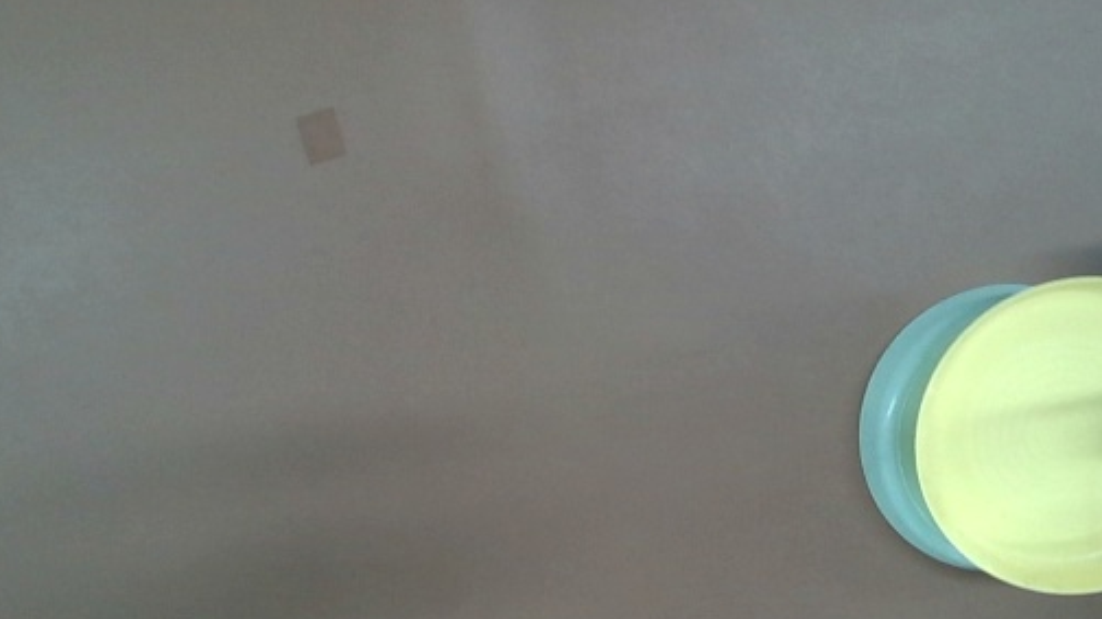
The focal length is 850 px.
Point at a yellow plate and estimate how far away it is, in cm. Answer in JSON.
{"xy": [1076, 401], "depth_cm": 44.4}
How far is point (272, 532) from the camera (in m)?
0.53
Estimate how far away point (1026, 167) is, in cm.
51.2
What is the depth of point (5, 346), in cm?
51.5
